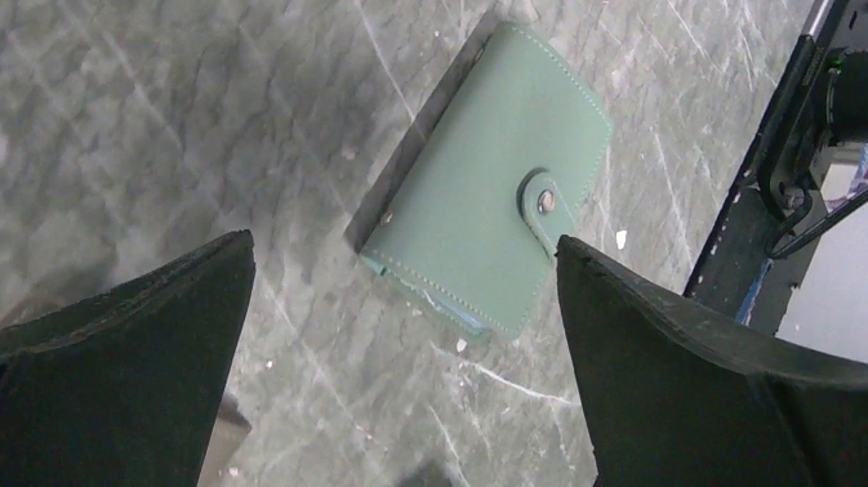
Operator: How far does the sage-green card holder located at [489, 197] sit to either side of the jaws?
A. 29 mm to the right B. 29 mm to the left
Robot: A
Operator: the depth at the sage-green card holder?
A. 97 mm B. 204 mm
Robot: B
